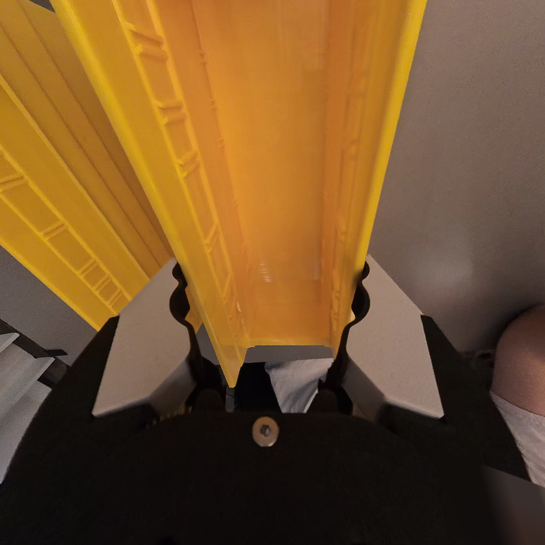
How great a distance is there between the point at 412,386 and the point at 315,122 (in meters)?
0.174

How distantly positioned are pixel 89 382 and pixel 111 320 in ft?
0.085

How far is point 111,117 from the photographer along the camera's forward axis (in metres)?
0.086

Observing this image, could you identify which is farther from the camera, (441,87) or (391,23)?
(441,87)

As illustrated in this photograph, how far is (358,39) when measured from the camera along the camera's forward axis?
0.098m

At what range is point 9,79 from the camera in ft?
0.402

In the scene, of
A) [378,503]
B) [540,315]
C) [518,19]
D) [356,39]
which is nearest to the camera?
[378,503]

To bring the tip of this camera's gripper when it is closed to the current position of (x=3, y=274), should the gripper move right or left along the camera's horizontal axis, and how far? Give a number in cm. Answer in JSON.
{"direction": "left", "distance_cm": 41.6}

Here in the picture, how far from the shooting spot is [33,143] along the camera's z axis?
209 millimetres

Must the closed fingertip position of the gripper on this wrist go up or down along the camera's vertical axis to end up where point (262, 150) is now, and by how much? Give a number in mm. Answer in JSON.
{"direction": "up", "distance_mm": 83}

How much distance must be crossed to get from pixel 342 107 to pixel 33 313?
0.573 m

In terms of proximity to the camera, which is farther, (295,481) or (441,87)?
(441,87)

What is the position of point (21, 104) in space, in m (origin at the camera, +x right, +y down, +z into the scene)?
(-0.137, -0.092, 0.125)

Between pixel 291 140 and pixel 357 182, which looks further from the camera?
pixel 291 140

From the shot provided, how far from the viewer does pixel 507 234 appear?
261mm

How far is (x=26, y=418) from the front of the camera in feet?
6.507

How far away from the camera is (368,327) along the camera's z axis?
80 mm

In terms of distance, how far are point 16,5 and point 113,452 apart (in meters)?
0.237

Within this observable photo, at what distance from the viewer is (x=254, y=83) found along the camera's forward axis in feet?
0.517

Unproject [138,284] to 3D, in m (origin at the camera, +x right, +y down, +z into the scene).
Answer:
(-0.178, 0.016, 0.303)

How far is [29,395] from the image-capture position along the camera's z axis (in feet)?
6.712

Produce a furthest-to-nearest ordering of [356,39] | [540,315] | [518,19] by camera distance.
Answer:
1. [540,315]
2. [518,19]
3. [356,39]

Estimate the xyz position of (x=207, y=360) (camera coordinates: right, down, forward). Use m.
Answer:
(-0.134, 0.183, 0.475)

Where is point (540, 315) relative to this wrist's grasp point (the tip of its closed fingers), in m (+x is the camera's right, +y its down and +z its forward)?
(0.358, 0.072, 0.153)

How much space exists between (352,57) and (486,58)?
15.7 centimetres

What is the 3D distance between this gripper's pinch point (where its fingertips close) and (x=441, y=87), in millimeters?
197

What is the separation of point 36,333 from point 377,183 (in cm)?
64.5
